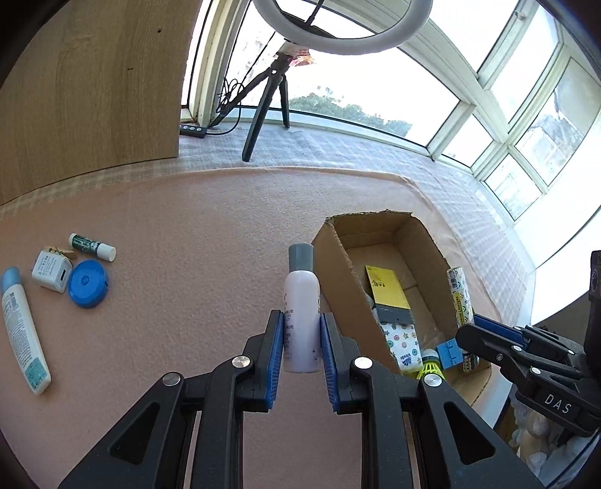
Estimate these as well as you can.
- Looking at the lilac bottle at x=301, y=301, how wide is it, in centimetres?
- 1.9 cm.
